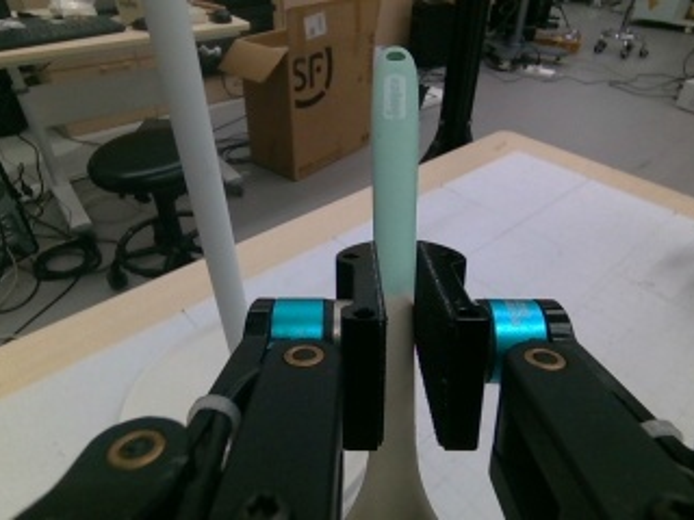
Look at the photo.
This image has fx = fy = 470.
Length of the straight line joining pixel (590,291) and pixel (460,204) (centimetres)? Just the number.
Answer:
21.0
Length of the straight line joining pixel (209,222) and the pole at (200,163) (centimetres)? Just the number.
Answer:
3.6
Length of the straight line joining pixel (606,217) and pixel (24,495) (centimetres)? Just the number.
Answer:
69.0
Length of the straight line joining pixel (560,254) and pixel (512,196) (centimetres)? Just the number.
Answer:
14.2
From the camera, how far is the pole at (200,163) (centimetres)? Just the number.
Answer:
24.6
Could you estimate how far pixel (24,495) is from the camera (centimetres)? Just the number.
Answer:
32.8
